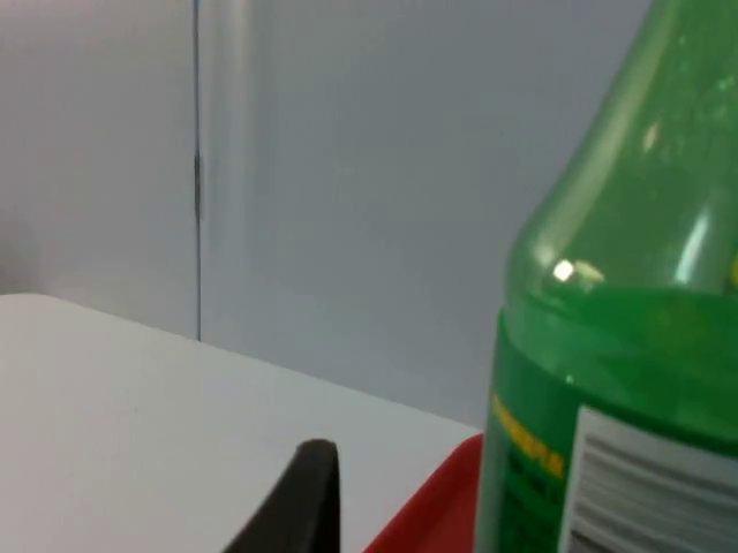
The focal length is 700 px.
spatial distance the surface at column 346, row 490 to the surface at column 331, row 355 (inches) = 5.1
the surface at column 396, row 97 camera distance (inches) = 15.7
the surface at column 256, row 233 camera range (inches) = 18.7
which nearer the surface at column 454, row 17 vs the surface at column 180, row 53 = surface at column 454, row 17
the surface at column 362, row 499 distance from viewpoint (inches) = 13.4
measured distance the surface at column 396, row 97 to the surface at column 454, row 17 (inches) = 2.1
